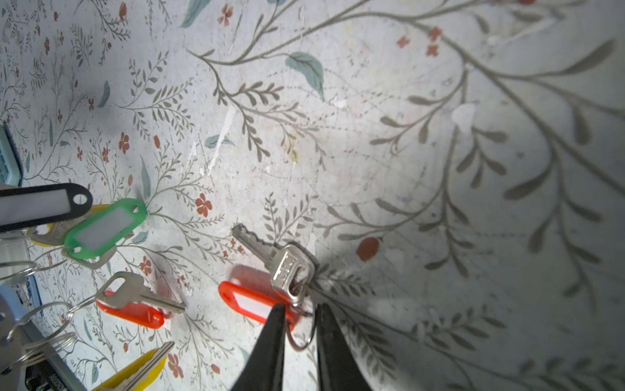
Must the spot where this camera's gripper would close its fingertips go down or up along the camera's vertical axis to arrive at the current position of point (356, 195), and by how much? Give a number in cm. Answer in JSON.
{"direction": "up", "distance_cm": 4.9}

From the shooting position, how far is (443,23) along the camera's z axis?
0.074 meters

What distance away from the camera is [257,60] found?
111 millimetres

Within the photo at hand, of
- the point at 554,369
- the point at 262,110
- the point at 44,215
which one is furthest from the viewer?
the point at 44,215

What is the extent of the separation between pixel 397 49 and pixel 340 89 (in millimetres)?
24

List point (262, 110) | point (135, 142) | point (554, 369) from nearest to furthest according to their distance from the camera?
point (554, 369) → point (262, 110) → point (135, 142)

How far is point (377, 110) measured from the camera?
85 millimetres

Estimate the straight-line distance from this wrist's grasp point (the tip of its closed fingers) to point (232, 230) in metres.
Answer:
0.057

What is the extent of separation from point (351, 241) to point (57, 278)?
40.0 cm

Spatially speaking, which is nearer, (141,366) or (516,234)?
(516,234)

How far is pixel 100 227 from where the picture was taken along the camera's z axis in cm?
14.8

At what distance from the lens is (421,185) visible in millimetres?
80

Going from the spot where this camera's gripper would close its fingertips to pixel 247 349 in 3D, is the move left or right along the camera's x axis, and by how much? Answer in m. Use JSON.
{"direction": "left", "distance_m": 0.030}

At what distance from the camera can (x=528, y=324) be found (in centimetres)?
6.8

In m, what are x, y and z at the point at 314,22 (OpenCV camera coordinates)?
(0.006, -0.068, 0.095)

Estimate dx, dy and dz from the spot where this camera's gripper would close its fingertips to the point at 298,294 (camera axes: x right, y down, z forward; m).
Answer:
(0.000, -0.004, 0.010)

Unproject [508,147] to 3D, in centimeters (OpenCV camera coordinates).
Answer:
(6.5, -1.3, 6.8)

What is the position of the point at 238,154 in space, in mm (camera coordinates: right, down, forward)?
(-35, -18, 122)

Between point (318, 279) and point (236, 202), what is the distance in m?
0.060

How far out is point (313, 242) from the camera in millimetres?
102

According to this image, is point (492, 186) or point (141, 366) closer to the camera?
point (492, 186)

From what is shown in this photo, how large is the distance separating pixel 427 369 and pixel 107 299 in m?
0.177

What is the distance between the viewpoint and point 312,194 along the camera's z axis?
0.101 metres

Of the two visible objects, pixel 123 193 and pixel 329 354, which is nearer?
pixel 329 354

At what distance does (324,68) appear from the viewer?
3.73 inches

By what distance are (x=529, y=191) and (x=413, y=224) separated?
1.33 inches
